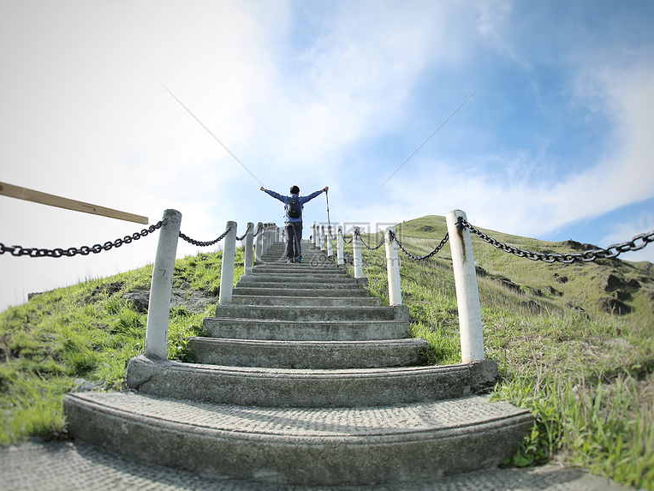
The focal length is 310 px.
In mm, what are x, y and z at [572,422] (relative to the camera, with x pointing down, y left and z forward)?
(1078, -1490, 1913)

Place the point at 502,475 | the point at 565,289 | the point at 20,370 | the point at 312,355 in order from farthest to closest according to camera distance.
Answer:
the point at 565,289, the point at 312,355, the point at 20,370, the point at 502,475

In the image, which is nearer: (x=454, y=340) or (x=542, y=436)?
(x=542, y=436)

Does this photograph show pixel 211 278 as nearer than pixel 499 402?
No

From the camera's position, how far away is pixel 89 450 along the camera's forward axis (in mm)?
1930

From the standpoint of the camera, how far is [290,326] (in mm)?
3978

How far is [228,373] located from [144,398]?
2.17 feet

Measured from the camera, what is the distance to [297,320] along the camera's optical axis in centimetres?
467

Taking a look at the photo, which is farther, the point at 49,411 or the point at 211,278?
the point at 211,278

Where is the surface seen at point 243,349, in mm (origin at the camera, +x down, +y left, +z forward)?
(1135, 907, 3379)

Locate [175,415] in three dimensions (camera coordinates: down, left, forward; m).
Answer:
(1.18, 1.04, 2.14)

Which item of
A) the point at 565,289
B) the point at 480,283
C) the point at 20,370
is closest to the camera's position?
the point at 20,370

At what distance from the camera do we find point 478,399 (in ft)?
8.62

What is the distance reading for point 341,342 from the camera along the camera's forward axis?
355 cm

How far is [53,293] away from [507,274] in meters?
10.6

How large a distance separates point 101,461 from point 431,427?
2020 millimetres

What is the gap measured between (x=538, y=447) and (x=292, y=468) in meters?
1.53

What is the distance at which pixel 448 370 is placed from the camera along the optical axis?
2.84m

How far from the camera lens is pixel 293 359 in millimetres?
3309

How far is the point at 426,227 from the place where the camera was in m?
42.2

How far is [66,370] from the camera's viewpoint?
2559mm

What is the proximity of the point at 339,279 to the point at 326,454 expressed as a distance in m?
5.22

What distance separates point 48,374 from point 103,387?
0.40m
